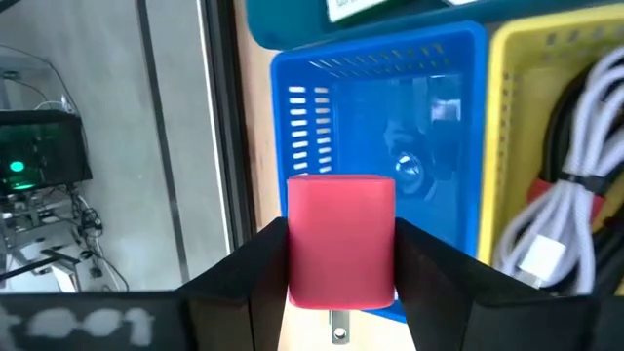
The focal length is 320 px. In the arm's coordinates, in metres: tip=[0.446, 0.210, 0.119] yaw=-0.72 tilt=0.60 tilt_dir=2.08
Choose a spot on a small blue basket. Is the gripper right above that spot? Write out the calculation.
Small blue basket: at (380, 97)
Where the gripper would land: (343, 233)
Offset right in the image: about -0.032 m, ignoring height (the point only appears right of the landing spot because of the viewpoint)
Offset up in the image: about 0.056 m
Image right, in the arm's axes = (cos(yaw), sin(yaw)) = (cos(-0.72), sin(-0.72)) = (0.752, -0.659)
Image up, in the arm's axes = (-sin(yaw), cos(yaw)) = (0.659, 0.752)
Move = offset right * image right + offset up * image up = -0.032 * (0.752, -0.659) + 0.056 * (0.659, 0.752) = (0.013, 0.063) m
Goal = tip + move = (0.446, 0.210) + (0.013, 0.063) = (0.459, 0.273) m
Distance to move = sqrt(0.013^2 + 0.063^2) = 0.064 m
Lined up (within 0.02 m)? 0.064 >= 0.02, so no
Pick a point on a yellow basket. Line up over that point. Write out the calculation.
Yellow basket: at (547, 45)
Where the gripper would land: (343, 233)
Offset right in the image: about 0.056 m
Offset up in the image: about 0.071 m
Image right, in the arm's axes = (cos(yaw), sin(yaw)) = (cos(-0.72), sin(-0.72)) = (0.752, -0.659)
Image up, in the arm's axes = (-sin(yaw), cos(yaw)) = (0.659, 0.752)
Move = offset right * image right + offset up * image up = 0.056 * (0.752, -0.659) + 0.071 * (0.659, 0.752) = (0.089, 0.016) m
Goal = tip + move = (0.446, 0.210) + (0.089, 0.016) = (0.535, 0.226) m
Distance to move = sqrt(0.089^2 + 0.016^2) = 0.090 m
Lined up to begin with (within 0.02 m)? 0.090 >= 0.02, so no
